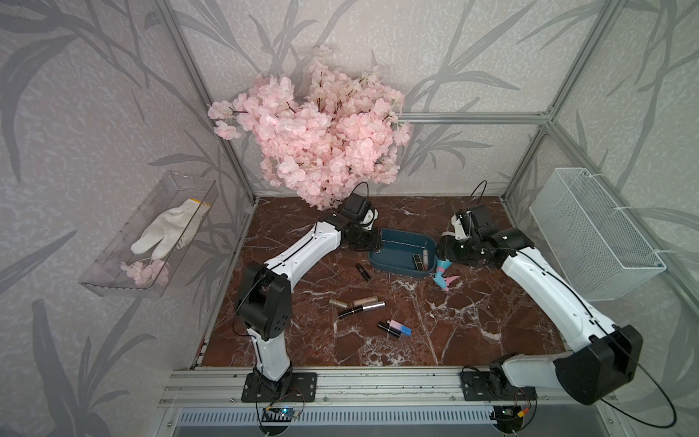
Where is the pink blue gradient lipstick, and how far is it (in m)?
(407, 330), 0.843 m
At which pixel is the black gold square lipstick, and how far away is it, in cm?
(419, 257), 100.2 cm
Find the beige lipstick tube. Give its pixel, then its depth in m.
(368, 300), 0.905 m
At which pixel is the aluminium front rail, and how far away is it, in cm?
(335, 388), 76.3 cm
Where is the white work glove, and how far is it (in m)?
(173, 228), 0.695 m
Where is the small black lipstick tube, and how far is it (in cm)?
(361, 270), 97.5 cm
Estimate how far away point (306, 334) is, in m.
0.85
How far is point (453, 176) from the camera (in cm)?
120.3
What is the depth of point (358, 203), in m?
0.70
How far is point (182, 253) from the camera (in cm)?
65.9
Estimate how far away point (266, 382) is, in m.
0.64
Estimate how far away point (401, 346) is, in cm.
82.6
